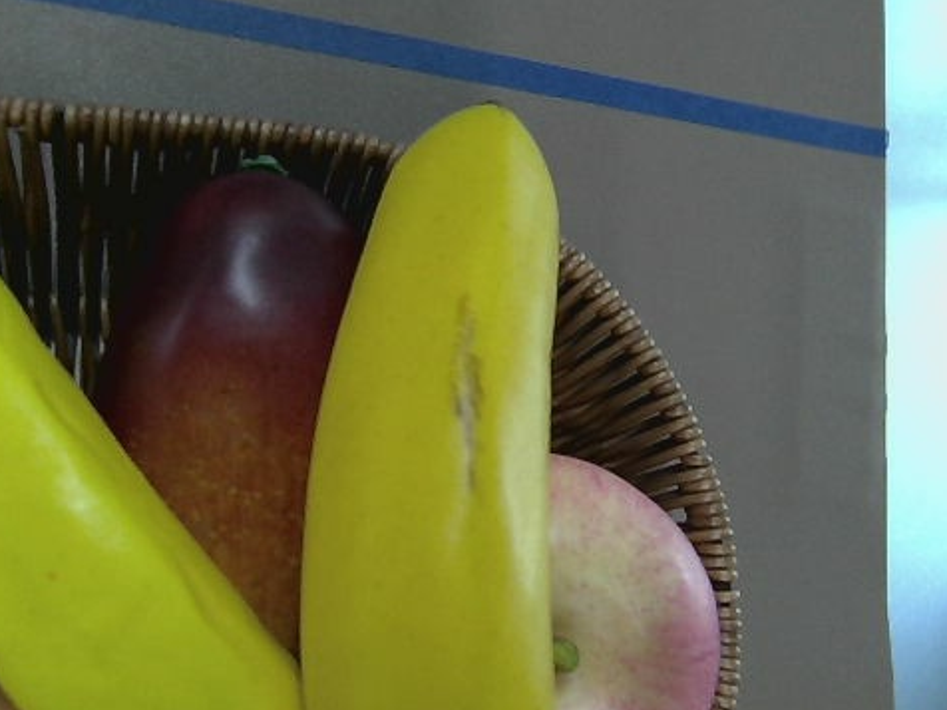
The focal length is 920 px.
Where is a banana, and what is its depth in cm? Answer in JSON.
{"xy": [428, 661], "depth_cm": 12.7}
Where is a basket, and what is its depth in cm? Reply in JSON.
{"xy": [52, 183], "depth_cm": 21.9}
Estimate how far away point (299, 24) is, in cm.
26.7
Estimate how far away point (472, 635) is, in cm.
12.5
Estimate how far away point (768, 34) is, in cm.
30.9
